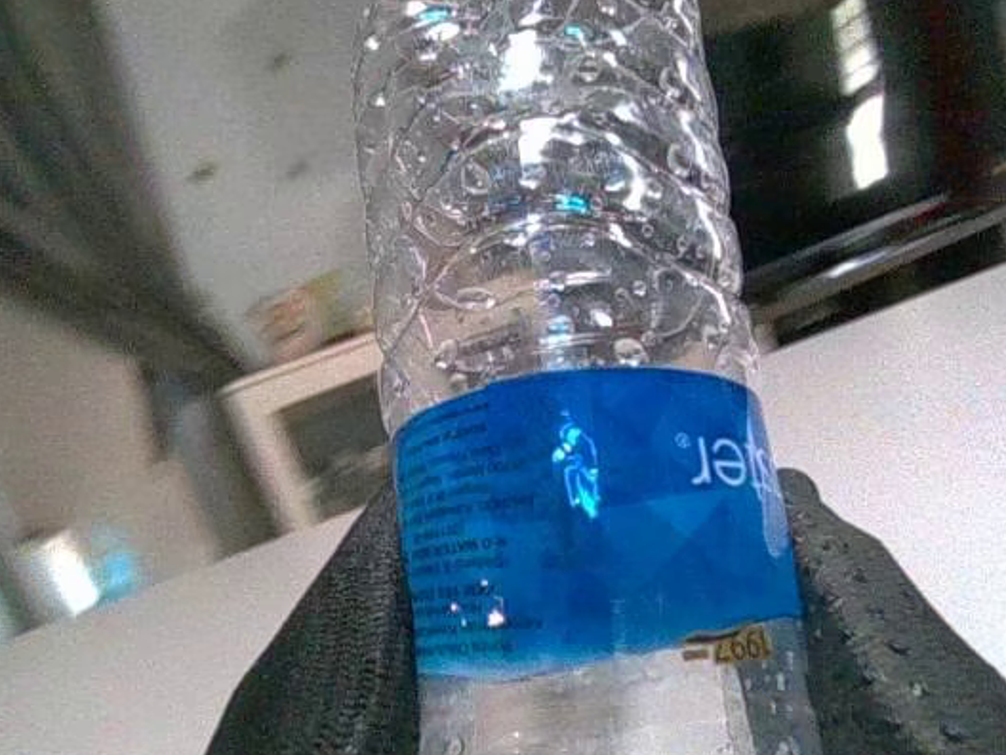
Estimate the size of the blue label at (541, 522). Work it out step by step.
Real size ≈ 3.8 cm
Endpoints: (405, 549), (773, 477)
Size in the image = √((773 - 405)² + (549 - 477)²) = 375 px
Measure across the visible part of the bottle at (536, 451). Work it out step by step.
Real size ≈ 3.8 cm
Endpoints: (396, 464), (763, 432)
Size in the image = √((763 - 396)² + (464 - 432)²) = 368 px
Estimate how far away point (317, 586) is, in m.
0.077
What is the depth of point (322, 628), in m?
0.070
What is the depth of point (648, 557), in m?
0.069
